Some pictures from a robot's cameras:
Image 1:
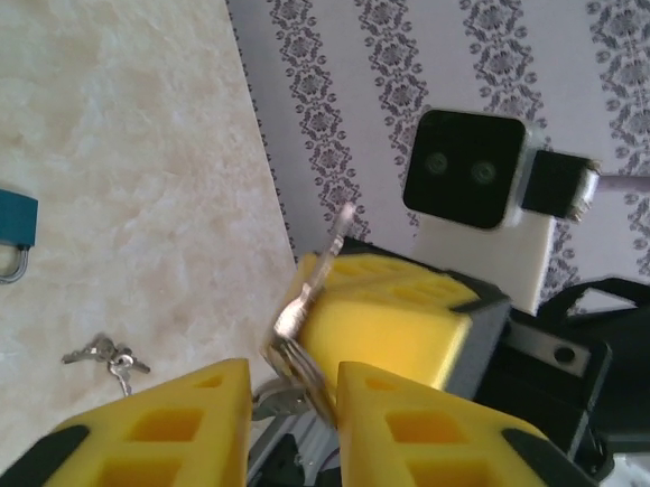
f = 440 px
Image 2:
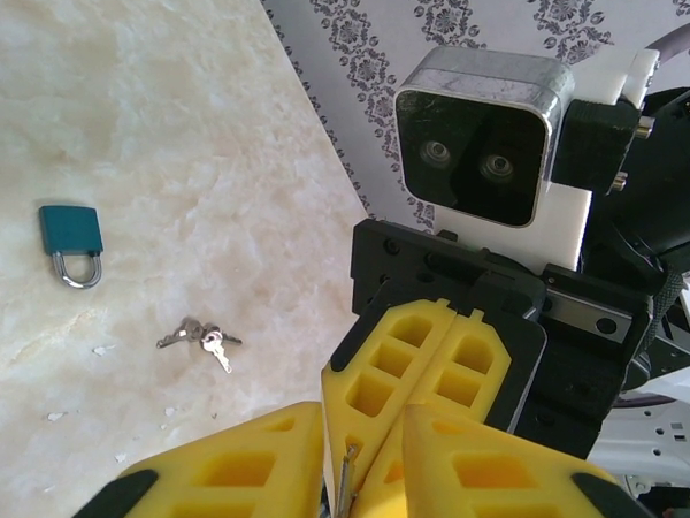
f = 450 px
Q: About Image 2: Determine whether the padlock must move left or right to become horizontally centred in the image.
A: Right.
